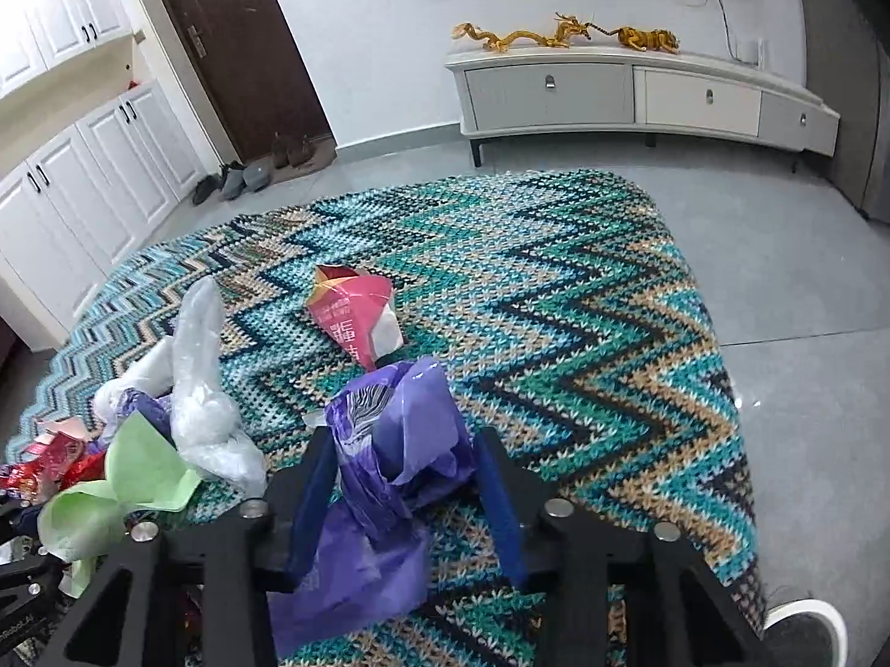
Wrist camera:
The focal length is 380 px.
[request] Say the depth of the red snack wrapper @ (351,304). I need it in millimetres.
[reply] 159
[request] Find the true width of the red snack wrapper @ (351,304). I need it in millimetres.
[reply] 36
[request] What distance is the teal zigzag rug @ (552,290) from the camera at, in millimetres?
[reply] 167
